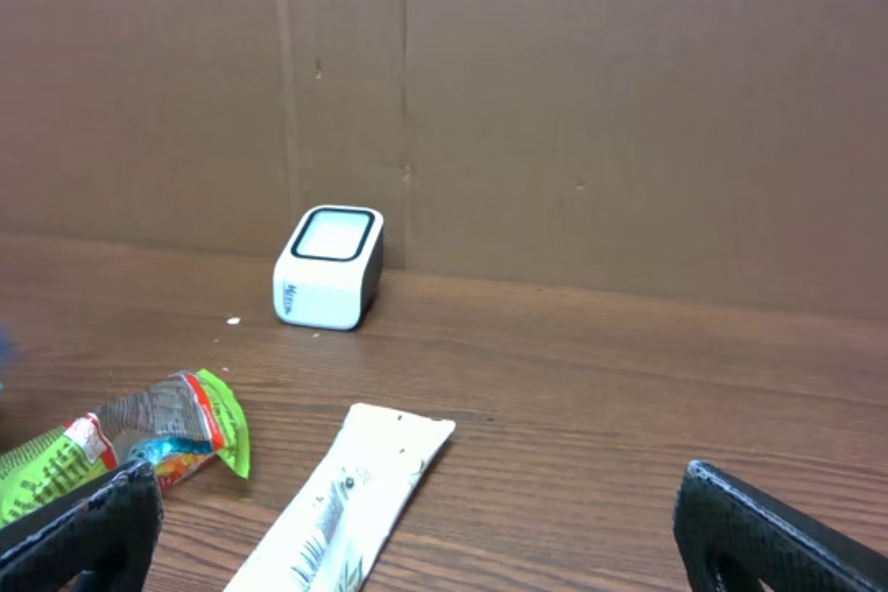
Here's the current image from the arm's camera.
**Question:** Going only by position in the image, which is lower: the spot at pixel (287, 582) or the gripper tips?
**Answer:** the spot at pixel (287, 582)

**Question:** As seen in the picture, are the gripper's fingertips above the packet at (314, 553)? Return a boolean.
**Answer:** true

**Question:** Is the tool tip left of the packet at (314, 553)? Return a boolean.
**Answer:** false

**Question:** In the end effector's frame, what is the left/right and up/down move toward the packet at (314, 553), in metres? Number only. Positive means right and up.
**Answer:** (-0.05, -0.14)

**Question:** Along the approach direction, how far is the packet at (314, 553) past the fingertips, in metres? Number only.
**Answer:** 0.10

